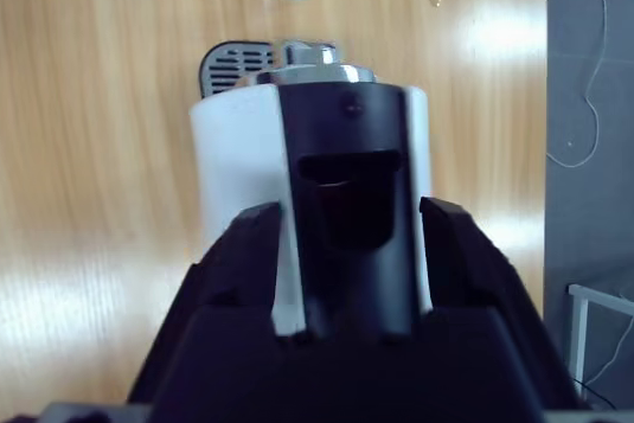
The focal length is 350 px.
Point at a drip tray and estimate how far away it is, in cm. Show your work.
Pixel: (236, 58)
Edge pixels: (199, 78), (268, 44)
Size in the image = sqrt((268 - 199)^2 + (78 - 44)^2) = 77 px
Real size ≈ 6.2 cm
Distance from the camera = focal length * real size / size in the image = 350 * 6.2 / 77 = 28.2 cm
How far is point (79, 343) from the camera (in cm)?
28.7
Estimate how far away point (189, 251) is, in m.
0.310
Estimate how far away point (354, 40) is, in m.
0.342
